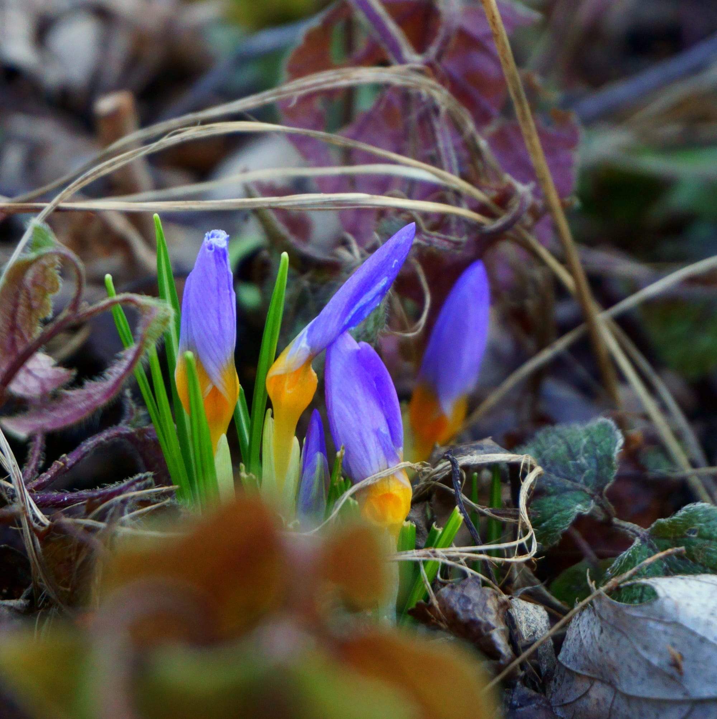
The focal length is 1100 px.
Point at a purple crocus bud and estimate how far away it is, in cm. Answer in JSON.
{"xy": [322, 333], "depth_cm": 25.9}
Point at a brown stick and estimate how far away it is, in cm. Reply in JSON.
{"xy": [578, 608], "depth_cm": 24.8}
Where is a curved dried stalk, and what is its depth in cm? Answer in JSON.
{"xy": [295, 90], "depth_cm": 33.2}
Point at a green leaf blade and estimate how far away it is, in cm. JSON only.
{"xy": [266, 362], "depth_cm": 27.0}
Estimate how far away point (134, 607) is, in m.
0.186
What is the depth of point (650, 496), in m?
0.337
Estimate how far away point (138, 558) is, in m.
0.195
